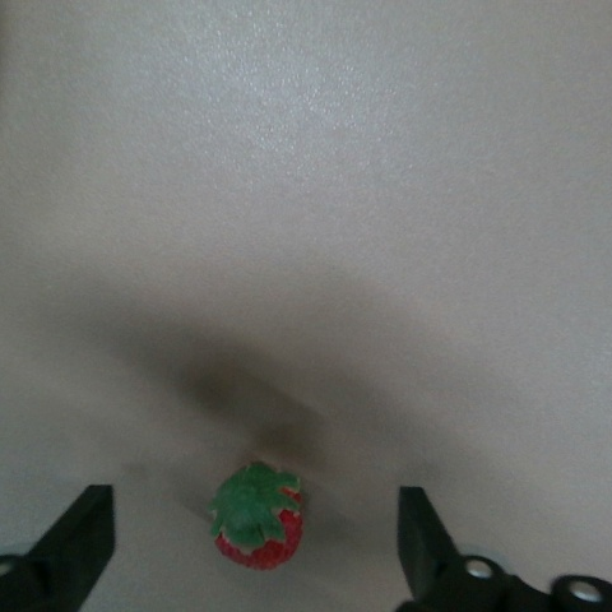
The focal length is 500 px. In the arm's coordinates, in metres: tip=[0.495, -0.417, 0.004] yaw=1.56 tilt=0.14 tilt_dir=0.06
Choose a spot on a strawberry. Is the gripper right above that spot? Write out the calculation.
Strawberry: pixel (254, 506)
Spot straight below the gripper: (257, 498)
Gap right in the image ≈ 0.000 m
Gap up in the image ≈ 0.003 m
Image right, in the arm's axes = (cos(yaw), sin(yaw)) = (cos(1.56), sin(1.56)) = (0.011, 1.000)
Image up, in the arm's axes = (-sin(yaw), cos(yaw)) = (-1.000, 0.011)
Move = gap right × image right + gap up × image up = 0.000 × (0.011, 1.000) + 0.003 × (-1.000, 0.011) = (-0.003, 0.000) m
New position = tip + move = (0.495, -0.417) + (-0.003, 0.000) = (0.492, -0.417) m
Distance to move = √((-0.003)² + 0.000²) = 0.003 m
Lined up (within 0.02 m)? 0.003 < 0.02, so yes
